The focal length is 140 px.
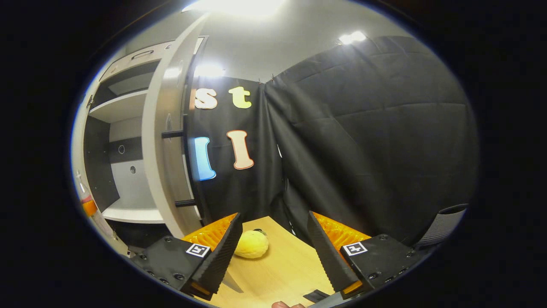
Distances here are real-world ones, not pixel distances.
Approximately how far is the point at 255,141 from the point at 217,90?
572mm

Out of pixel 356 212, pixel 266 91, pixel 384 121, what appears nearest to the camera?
pixel 384 121

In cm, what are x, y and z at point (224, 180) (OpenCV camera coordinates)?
(-31.7, 16.8, 82.7)

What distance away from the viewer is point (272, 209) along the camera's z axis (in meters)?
1.052

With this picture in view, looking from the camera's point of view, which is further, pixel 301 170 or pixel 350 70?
pixel 301 170

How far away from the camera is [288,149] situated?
0.968 m

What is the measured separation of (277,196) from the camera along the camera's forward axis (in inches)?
41.79

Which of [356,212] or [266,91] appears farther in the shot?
[266,91]

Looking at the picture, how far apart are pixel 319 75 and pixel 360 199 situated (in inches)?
35.23

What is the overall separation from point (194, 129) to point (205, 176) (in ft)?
1.099

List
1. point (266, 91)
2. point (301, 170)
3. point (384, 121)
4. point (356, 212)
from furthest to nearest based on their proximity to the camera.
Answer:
point (266, 91), point (301, 170), point (356, 212), point (384, 121)

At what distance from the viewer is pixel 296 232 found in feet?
3.324

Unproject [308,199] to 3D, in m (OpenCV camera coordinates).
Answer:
(0.243, 0.331, 0.881)

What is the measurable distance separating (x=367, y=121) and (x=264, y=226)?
92.7cm

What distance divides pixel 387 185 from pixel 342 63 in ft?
2.638

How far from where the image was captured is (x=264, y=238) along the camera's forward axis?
21.58 inches

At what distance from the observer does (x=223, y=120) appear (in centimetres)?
88.8

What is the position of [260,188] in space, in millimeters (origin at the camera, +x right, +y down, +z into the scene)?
(-99, 272, 1023)

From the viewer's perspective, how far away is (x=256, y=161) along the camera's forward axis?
1024mm

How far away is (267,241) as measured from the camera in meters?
0.546

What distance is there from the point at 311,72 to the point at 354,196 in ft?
3.101

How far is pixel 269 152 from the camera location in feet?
3.504

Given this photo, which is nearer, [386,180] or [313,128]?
[386,180]
